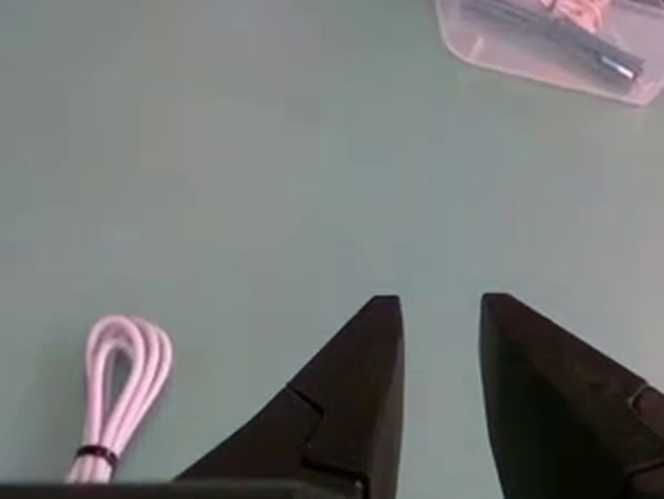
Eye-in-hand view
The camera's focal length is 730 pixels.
**Question:** Give the depth of the surface at (258,153) relative to the camera.
**Answer:** roughly 15.5 inches

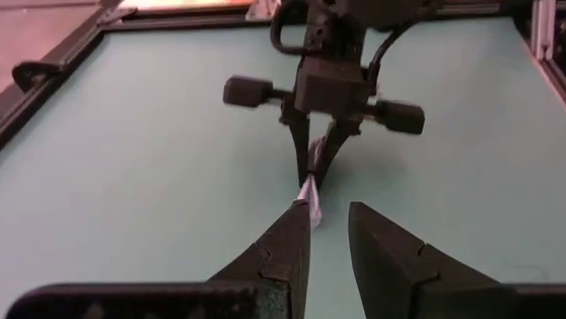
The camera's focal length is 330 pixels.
**Question:** Give the depth of the surface at (82,100) relative to the camera.
**Answer:** roughly 19.8 inches

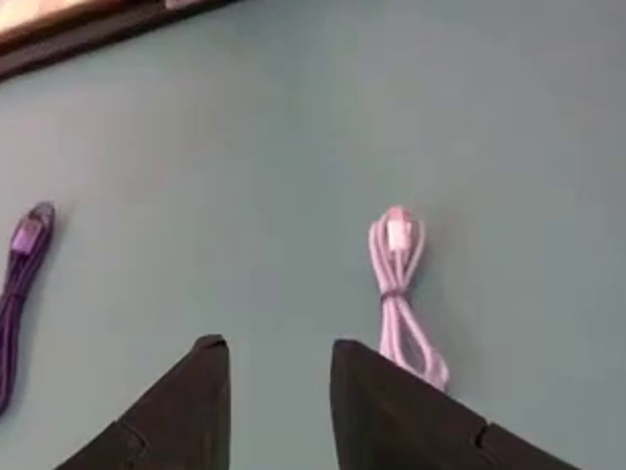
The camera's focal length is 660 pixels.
**Question:** Give the depth of the surface at (124,183) relative to the camera.
**Answer:** roughly 18.4 inches

